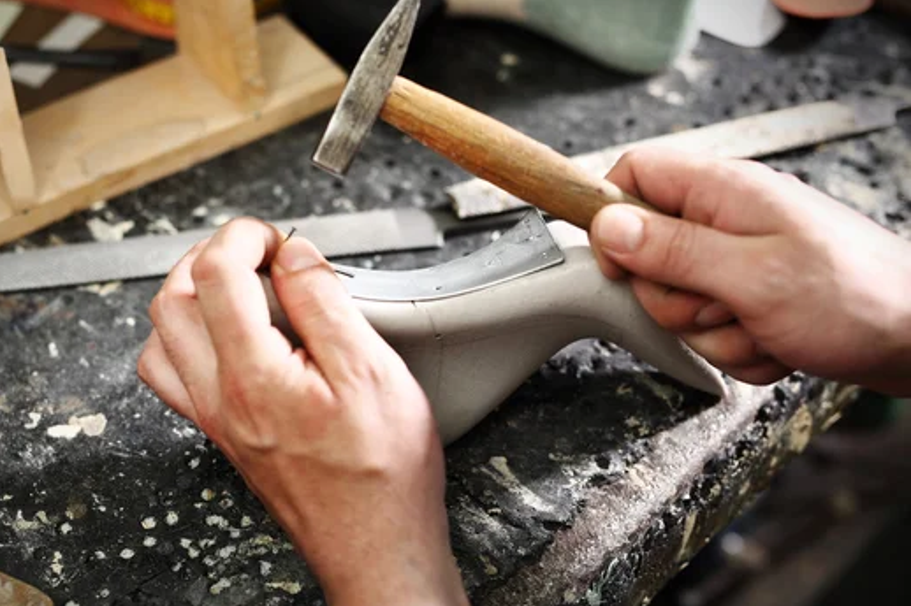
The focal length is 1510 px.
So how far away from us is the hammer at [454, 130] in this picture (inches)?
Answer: 29.9 in
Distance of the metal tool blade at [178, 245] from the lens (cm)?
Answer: 93.2 cm
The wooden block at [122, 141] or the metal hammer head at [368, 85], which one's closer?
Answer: the metal hammer head
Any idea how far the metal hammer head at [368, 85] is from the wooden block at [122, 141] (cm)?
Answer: 29.2 cm
